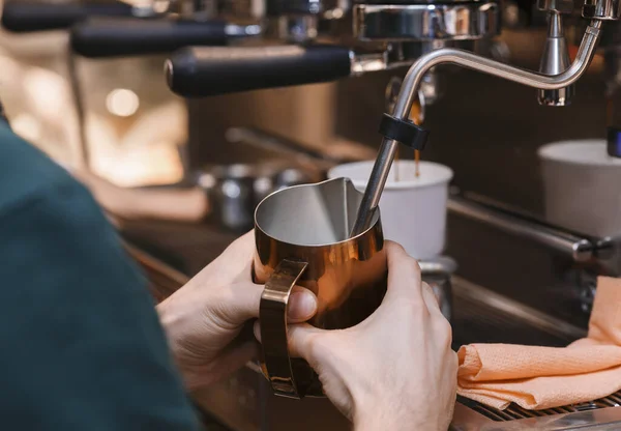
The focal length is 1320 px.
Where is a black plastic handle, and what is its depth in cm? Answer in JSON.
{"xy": [253, 68], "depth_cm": 92.9}
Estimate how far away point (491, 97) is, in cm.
114.7
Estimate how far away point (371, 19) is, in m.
0.939
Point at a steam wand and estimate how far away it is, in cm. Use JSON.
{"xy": [419, 137], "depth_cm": 78.6}
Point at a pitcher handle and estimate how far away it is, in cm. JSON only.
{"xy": [278, 328], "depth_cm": 75.9}
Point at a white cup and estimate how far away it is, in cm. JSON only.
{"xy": [409, 203], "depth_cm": 92.1}
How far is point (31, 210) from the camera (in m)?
0.576
